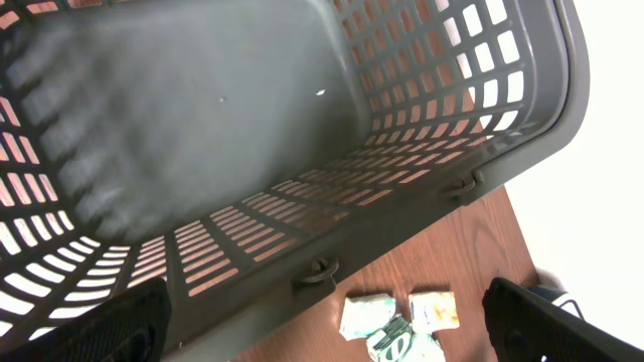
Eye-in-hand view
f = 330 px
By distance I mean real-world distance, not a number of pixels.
est. distance the spot at column 487, row 288 to the spot at column 492, row 179: 18.4 in
more distant of the spot at column 455, row 223 / the spot at column 356, row 142: the spot at column 455, row 223
distance between the spot at column 455, row 223 and the spot at column 500, row 101: 12.1 in
the spot at column 487, row 288 depth: 22.8 in
measured depth of the spot at column 500, row 101: 11.5 in
